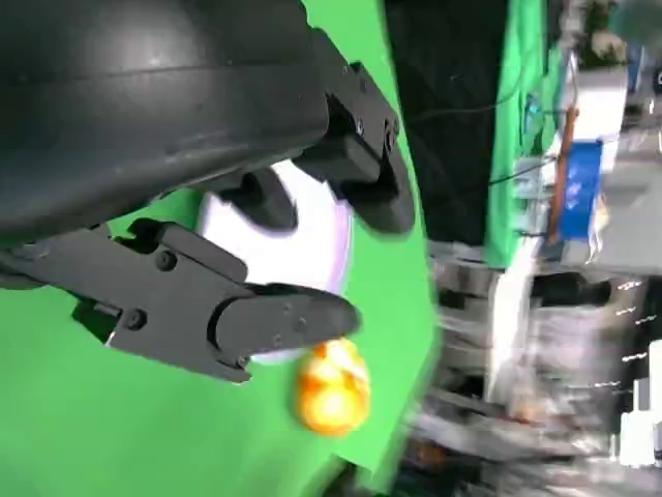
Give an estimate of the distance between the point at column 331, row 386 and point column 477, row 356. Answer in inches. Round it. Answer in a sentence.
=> It comes to 131 inches.
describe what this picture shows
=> A black robot gripper is over a green surface with a pale round plate and a blurry orange-yellow item, with a cluttered room in the background.
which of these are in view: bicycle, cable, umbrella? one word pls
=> Cable
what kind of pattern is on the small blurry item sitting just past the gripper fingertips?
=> Blotchy orange, yellow and white
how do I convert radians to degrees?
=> Multiply by 180/π
